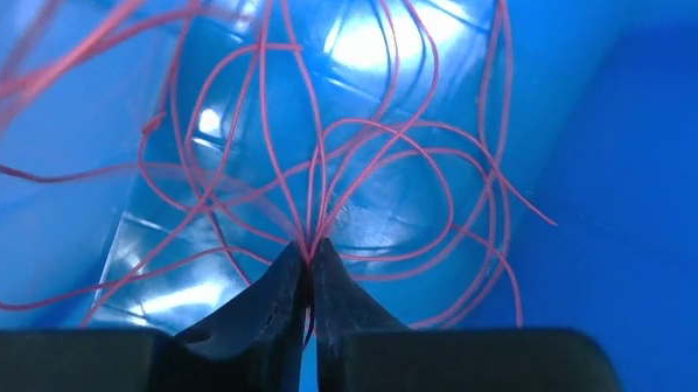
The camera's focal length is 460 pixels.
Q: Left or right of the claw is the blue bin at column 602, row 139?
A: right
